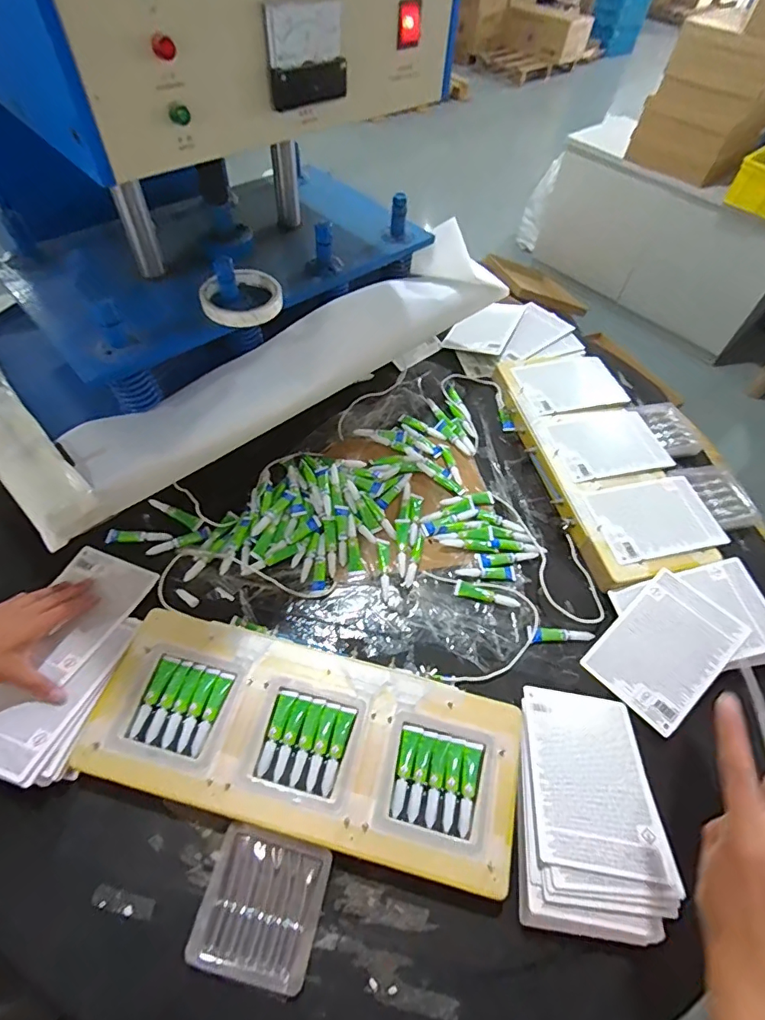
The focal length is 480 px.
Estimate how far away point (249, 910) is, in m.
0.425
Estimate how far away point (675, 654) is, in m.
0.580
